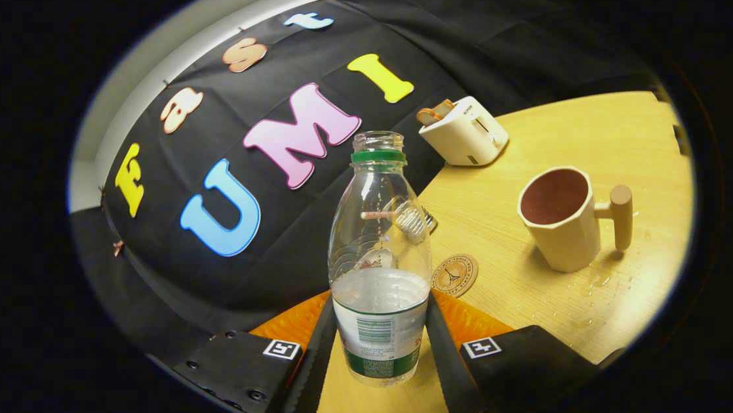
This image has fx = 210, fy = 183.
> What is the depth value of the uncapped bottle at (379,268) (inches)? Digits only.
4.1
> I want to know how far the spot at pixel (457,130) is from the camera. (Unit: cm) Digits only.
42.9
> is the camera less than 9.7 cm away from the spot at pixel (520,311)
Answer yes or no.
No
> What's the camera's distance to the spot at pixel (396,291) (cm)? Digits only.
10.1
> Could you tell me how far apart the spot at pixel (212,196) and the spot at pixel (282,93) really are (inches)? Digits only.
19.0
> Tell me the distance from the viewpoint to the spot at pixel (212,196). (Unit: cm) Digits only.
59.7
